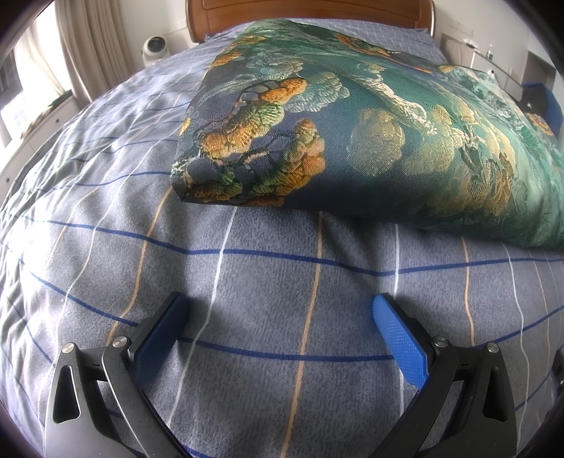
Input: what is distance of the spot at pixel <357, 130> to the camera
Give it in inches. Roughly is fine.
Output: 3
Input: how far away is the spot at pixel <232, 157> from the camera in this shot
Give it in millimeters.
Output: 77
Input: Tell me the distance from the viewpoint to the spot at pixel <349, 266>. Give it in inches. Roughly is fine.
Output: 4
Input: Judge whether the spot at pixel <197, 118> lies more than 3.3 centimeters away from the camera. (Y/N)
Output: Y.
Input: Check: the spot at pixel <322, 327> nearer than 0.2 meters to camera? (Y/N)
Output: Y.
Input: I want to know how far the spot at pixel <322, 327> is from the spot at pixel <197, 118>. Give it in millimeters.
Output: 110
